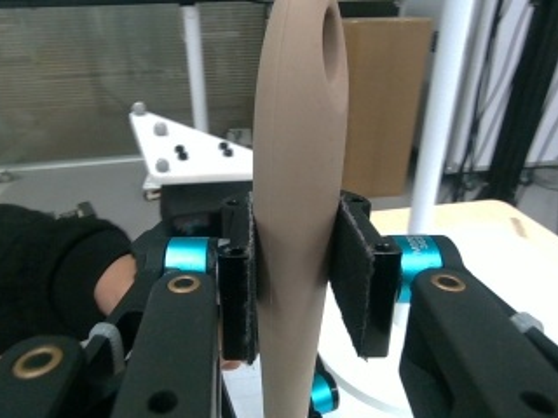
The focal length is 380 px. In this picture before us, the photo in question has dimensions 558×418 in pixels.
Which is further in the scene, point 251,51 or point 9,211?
point 251,51

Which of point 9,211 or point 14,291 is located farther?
point 9,211

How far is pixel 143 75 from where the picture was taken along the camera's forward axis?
2.411m

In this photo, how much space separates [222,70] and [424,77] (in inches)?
48.74

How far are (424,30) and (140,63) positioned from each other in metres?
1.672

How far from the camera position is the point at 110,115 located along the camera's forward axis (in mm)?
2475

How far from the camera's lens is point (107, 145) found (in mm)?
2565

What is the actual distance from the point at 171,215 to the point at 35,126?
276.8 cm

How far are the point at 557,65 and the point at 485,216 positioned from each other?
0.879 meters

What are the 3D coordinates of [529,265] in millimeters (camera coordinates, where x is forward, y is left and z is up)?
(528, -333, -76)

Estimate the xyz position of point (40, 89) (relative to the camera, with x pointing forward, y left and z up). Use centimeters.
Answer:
(230.8, 152.2, 76.6)

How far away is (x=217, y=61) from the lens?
243.5 centimetres

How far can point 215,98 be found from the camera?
2548mm

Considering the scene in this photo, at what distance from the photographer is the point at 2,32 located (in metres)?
2.122

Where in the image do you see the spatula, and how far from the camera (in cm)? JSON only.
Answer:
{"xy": [299, 131], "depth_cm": 8.2}

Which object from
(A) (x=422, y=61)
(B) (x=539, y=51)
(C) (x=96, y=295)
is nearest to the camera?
(C) (x=96, y=295)

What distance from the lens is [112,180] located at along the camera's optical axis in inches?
96.20

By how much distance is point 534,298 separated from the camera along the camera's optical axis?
0.470 m
